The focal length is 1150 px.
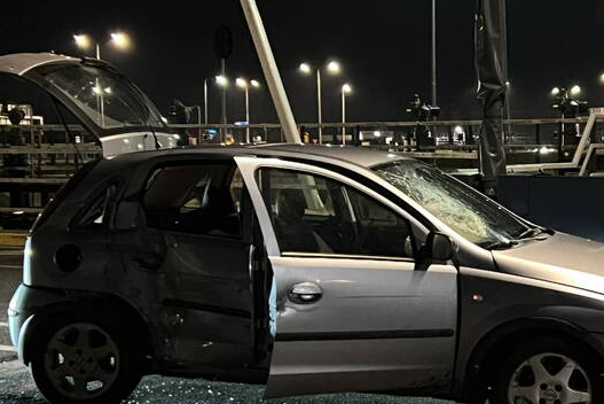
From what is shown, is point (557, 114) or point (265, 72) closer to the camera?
point (265, 72)

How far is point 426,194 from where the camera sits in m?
6.88

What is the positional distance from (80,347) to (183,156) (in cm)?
132

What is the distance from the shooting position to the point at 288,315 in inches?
248

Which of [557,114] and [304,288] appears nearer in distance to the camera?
[304,288]

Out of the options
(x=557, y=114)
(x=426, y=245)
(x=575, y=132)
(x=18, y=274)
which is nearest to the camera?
(x=426, y=245)

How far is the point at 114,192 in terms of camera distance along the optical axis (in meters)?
7.22

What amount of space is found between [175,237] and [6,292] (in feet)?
20.5

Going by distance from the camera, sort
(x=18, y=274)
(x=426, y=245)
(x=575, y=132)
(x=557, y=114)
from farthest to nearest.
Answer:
1. (x=557, y=114)
2. (x=575, y=132)
3. (x=18, y=274)
4. (x=426, y=245)

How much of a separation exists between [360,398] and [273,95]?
6789mm

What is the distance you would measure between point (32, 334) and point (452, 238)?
8.85 feet

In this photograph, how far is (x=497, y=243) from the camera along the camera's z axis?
6529mm

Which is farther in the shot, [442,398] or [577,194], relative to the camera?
[577,194]

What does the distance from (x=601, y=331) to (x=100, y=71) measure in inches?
222

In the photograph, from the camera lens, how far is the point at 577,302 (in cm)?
596

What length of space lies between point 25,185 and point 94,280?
1592cm

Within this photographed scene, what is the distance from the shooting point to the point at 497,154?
1207cm

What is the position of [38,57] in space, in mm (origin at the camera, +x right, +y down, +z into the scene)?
(-2192, -1201, 9839)

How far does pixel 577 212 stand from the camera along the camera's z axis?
11715 mm

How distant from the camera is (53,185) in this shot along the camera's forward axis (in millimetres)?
20643

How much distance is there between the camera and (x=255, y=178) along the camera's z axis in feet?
22.1

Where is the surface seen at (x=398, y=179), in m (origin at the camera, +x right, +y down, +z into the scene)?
(0.58, -0.13, 6.86)

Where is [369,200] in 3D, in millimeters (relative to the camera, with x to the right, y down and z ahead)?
(389, -10, 6593)
